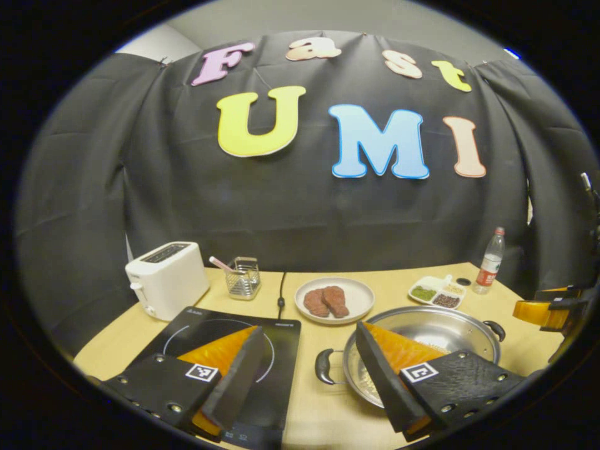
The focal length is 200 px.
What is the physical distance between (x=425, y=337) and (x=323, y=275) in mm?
441

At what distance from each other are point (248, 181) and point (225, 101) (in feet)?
1.376

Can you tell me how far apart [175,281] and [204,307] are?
13.1 cm

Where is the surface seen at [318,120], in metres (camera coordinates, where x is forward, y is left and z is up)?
(0.636, -0.062, 0.434)

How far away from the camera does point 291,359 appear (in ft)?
0.881

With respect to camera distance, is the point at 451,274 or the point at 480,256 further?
the point at 480,256

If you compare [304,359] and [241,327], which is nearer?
[304,359]

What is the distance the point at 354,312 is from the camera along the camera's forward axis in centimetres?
45.3

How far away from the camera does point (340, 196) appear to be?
2.300 feet

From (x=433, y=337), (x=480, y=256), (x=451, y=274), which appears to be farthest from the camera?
(x=480, y=256)

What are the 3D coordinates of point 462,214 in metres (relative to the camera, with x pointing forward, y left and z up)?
(0.648, -0.696, 0.055)

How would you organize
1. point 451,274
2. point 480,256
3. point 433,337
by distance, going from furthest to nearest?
point 480,256, point 451,274, point 433,337

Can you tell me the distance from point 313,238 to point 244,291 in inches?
13.33

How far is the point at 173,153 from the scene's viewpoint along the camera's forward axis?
0.680 m

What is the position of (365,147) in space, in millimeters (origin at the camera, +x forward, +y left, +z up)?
(652, -234, 322)

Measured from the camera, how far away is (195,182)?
2.317 feet

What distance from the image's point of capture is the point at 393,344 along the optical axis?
0.099m

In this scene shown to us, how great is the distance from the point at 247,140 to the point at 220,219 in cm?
35.4

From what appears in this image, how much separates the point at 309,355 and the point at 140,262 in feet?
1.563

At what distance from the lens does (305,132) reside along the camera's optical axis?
2.120 ft

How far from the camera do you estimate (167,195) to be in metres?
0.718

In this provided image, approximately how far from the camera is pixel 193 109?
0.644m

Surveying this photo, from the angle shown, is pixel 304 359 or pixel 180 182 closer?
pixel 304 359
